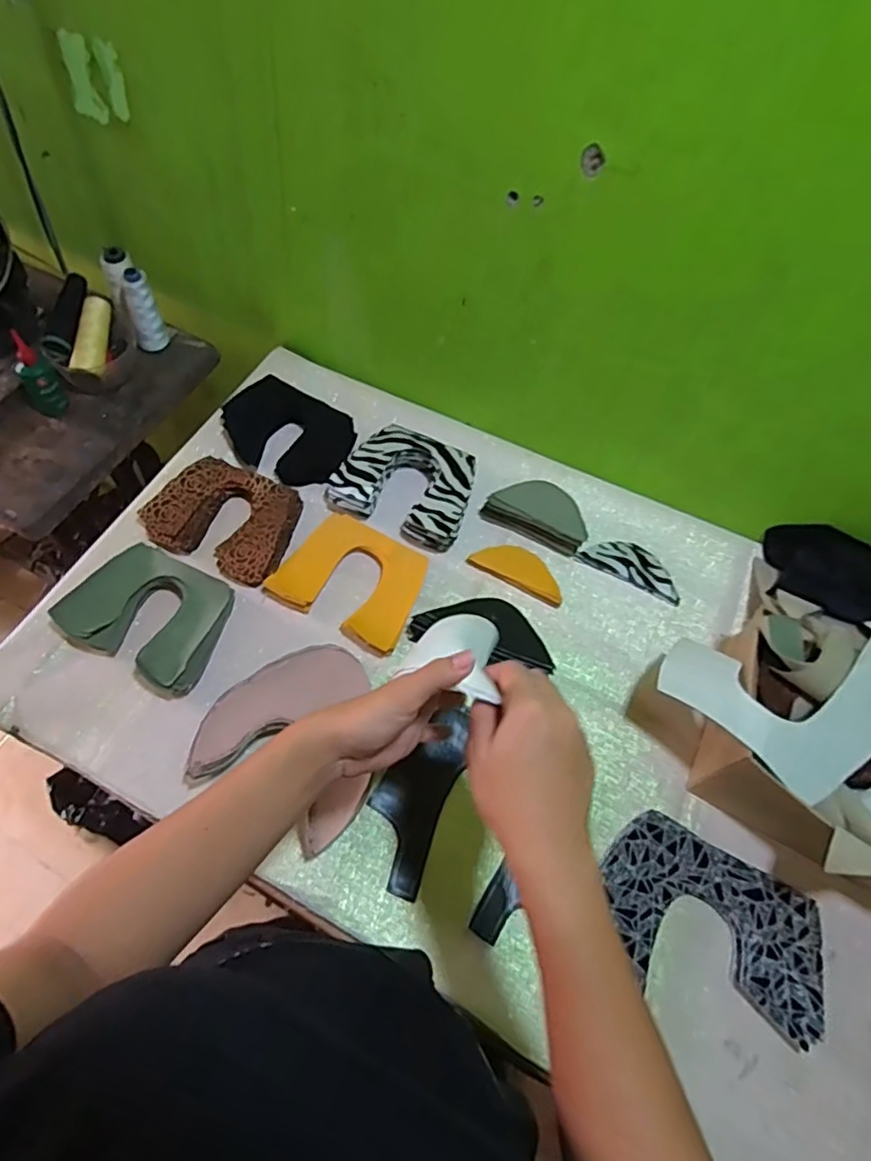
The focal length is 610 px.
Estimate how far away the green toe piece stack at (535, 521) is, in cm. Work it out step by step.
Endpoints: (489, 495), (587, 538)
Actual size ≈ 12.5 cm
Size in pixels = sqrt((587 - 489)^2 + (538 - 495)^2) = 107 px
Depth = focal length * actual size / size in pixels = 610 * 12.5 / 107 = 71.3 cm
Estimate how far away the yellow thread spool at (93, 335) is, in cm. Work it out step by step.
Endpoints: (101, 296), (85, 374)
Actual size ≈ 10.7 cm
Size in pixels = sqrt((101 - 85)^2 + (374 - 296)^2) = 80 px
Depth = focal length * actual size / size in pixels = 610 * 10.7 / 80 = 81.6 cm
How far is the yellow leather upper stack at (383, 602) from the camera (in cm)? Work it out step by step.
Endpoints: (265, 580), (394, 648)
Actual size ≈ 16.3 cm
Size in pixels = sqrt((394 - 265)^2 + (648 - 580)^2) = 146 px
Depth = focal length * actual size / size in pixels = 610 * 16.3 / 146 = 68.1 cm
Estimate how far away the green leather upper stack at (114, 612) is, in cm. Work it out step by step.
Endpoints: (60, 598), (200, 677)
Actual size ≈ 17.1 cm
Size in pixels = sqrt((200 - 60)^2 + (677 - 598)^2) = 161 px
Depth = focal length * actual size / size in pixels = 610 * 17.1 / 161 = 64.8 cm
